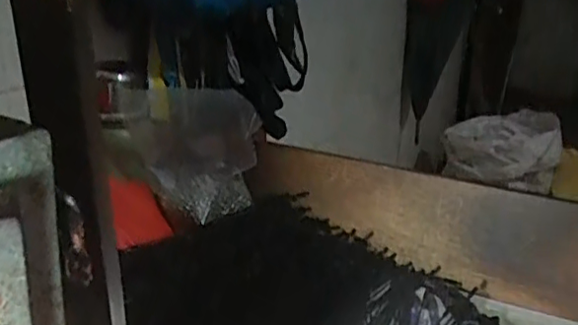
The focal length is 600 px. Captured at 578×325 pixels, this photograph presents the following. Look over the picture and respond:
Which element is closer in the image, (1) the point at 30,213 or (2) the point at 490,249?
(1) the point at 30,213

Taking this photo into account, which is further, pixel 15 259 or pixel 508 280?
pixel 508 280

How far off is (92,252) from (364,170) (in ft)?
1.430

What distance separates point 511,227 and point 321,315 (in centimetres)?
20.1

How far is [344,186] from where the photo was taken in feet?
2.069

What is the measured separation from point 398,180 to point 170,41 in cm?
38.2

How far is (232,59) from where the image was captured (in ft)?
2.890

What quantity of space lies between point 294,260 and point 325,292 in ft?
0.140

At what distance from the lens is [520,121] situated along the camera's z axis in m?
2.727

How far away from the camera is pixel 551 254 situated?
0.564m

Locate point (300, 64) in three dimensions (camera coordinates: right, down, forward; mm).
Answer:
(19, -164, 1001)

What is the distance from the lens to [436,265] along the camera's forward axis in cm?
61.3

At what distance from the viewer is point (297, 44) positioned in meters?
0.994

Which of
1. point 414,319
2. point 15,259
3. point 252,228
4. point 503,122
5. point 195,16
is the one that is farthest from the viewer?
point 503,122

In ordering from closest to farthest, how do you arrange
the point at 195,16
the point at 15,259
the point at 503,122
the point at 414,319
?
the point at 15,259 → the point at 414,319 → the point at 195,16 → the point at 503,122

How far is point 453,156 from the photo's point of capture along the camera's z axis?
260.9 centimetres

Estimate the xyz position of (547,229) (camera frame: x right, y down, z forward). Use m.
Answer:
(0.241, 0.063, 0.557)

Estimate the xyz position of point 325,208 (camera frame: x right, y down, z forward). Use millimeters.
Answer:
(39, 50, 646)

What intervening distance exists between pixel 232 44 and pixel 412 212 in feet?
1.316

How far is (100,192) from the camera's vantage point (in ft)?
0.652

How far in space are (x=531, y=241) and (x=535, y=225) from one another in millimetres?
18

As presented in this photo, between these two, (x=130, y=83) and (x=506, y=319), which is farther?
(x=130, y=83)

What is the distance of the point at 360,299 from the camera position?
56.9 cm
